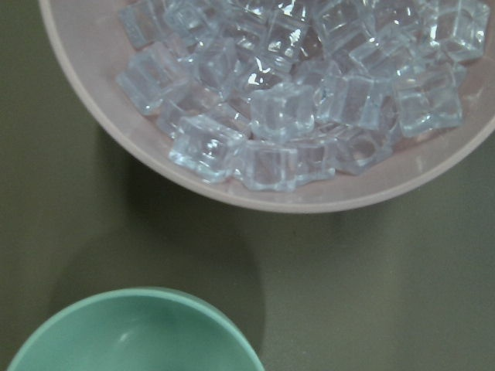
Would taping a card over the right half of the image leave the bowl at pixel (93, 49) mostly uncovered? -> yes
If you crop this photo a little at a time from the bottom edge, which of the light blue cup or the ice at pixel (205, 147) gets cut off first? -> the light blue cup
